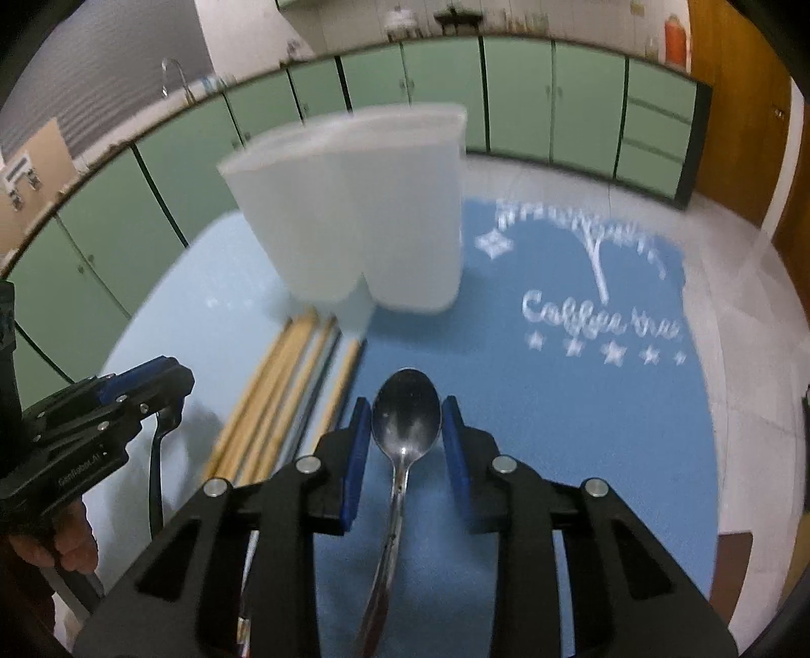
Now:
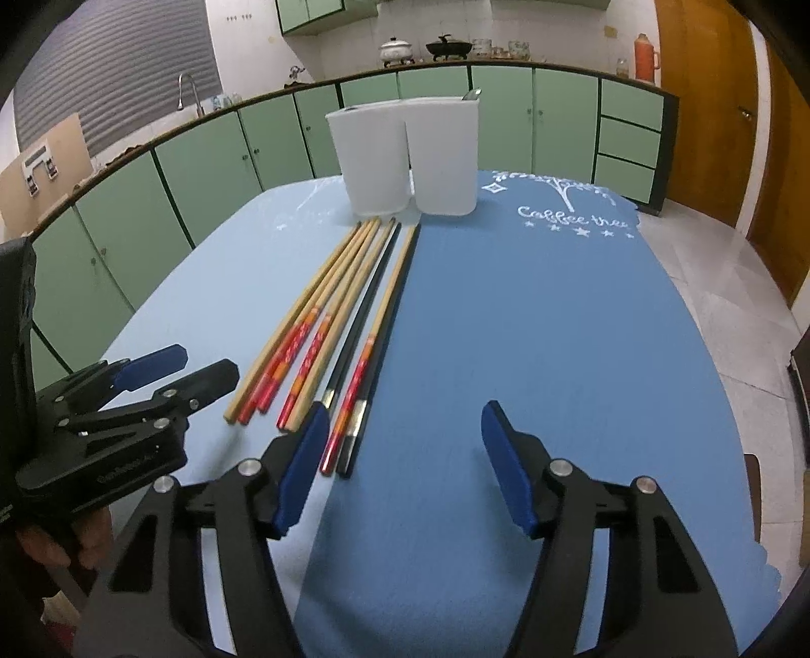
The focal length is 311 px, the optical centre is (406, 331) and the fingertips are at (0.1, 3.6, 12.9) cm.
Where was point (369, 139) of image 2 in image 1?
[292, 198]
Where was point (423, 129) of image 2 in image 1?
[369, 183]
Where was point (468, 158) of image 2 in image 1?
[440, 221]
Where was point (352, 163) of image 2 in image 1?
[271, 232]
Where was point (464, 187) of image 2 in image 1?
[438, 265]
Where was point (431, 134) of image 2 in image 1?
[380, 190]
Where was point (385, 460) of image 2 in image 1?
out of view
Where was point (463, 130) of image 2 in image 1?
[430, 180]
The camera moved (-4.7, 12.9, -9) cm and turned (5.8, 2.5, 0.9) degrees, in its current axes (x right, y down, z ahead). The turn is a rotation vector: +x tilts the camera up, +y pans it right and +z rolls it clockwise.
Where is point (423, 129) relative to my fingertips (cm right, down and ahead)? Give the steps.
Same point in image 1: (369, 183)
Lens distortion: too large to triangulate
Estimated depth ≈ 24.4 cm
Right of the camera ≈ 1.6 cm
Down from the camera ≈ -18.6 cm
From the fingertips = (right, down, depth) − fingertips = (1.6, -18.6, 24.4) − (0.1, 3.6, 12.9) = (1.5, -22.2, 11.5) cm
Between the fingers? no
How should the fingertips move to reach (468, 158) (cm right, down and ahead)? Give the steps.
Same point in image 1: (440, 221)
Lens distortion: too large to triangulate
Estimated depth ≈ 26.1 cm
Right of the camera ≈ 5.9 cm
Down from the camera ≈ -16.6 cm
From the fingertips = (right, down, depth) − fingertips = (5.9, -16.6, 26.1) − (0.1, 3.6, 12.9) = (5.8, -20.2, 13.2) cm
Between the fingers? no
